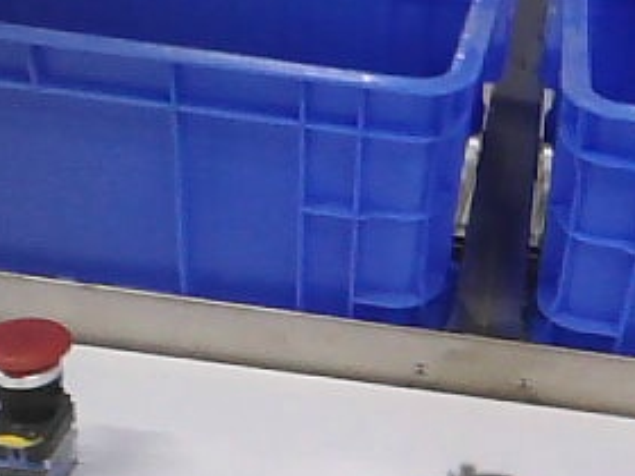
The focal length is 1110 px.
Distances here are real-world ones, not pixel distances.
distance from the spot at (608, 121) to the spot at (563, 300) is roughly 4.3 inches
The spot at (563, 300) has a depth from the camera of 22.5 inches.
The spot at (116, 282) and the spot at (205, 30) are 11.5 inches apart.
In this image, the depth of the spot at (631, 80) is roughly 31.3 inches.
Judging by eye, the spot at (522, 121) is 30.8 inches from the camera.
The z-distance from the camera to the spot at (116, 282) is 24.9 inches.
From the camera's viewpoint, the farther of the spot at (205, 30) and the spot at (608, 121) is the spot at (205, 30).
